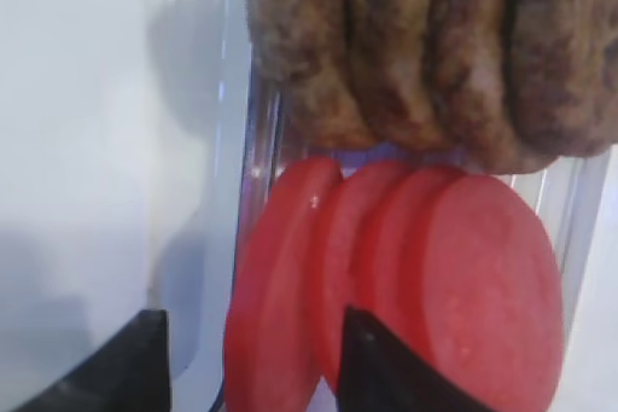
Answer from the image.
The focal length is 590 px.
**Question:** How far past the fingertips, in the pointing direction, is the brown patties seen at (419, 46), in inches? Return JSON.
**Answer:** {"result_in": 1.6}

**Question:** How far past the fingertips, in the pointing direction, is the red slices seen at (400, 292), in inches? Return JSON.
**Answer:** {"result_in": 1.5}

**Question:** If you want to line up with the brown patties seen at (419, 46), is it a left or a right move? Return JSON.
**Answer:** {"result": "right"}

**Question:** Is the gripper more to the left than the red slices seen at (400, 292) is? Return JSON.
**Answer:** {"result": true}

